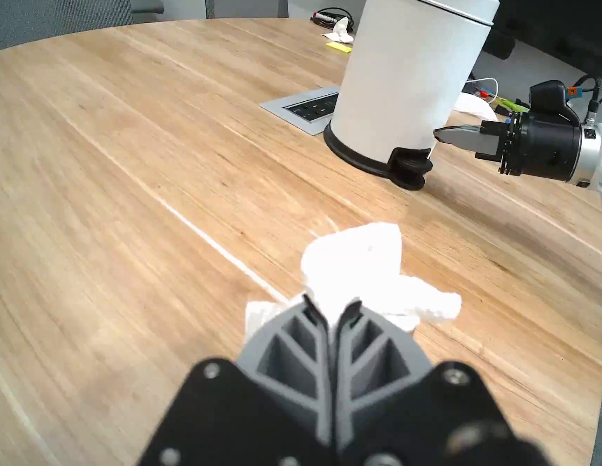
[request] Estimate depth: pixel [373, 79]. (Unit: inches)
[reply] 16.6 inches.
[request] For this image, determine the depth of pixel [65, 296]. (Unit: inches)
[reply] 10.1 inches.
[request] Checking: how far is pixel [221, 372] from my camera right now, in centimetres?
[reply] 8.0 centimetres.
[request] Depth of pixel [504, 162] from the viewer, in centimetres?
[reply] 37.3 centimetres.
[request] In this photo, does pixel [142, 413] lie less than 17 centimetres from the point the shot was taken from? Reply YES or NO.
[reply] NO.
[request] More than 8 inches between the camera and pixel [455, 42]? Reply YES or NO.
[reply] YES.
